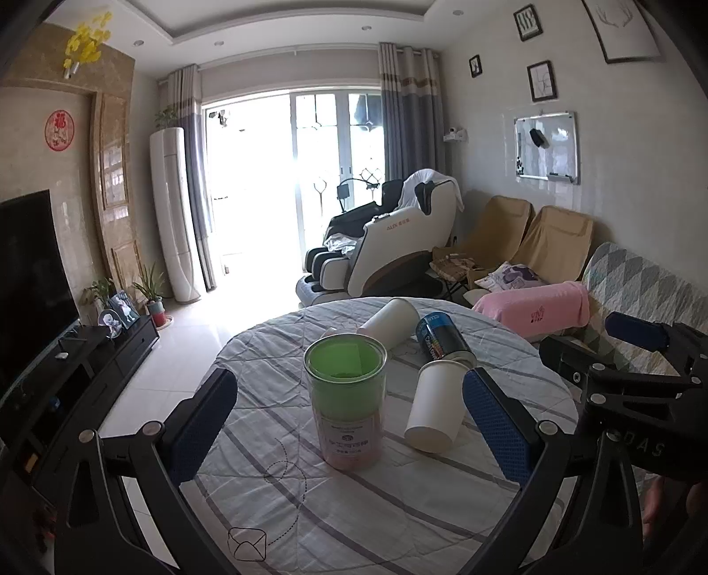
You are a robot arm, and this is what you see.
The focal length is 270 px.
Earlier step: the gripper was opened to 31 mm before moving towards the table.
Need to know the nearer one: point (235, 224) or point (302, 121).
point (302, 121)

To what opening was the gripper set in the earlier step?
31 mm

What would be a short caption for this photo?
Cups on a living room table

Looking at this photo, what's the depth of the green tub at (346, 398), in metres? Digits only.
0.19

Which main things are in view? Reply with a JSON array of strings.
["round table with a striped cloth", "green and pink container", "white cups", "blue and black can", "massage chair", "television", "curtains", "whiteboard", "folding chairs", "sofa", "potted plants", "gripper"]

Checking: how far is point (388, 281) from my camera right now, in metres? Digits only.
1.92

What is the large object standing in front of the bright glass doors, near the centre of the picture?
It is a white and black massage chair.

